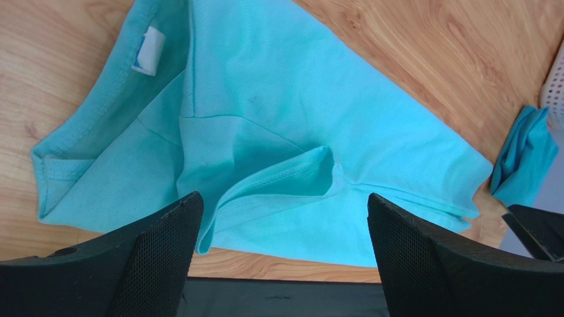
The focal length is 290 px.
distance from the mint green cloth t-shirt seen at (298, 112) to the darker teal blue folded t-shirt seen at (526, 159): 50.6 centimeters
distance from the small white neck label seen at (148, 50) to point (402, 234): 18.3 centimeters
distance from point (3, 222) to point (62, 75): 9.4 centimeters
distance from point (165, 194) to point (95, 200): 4.4 centimeters
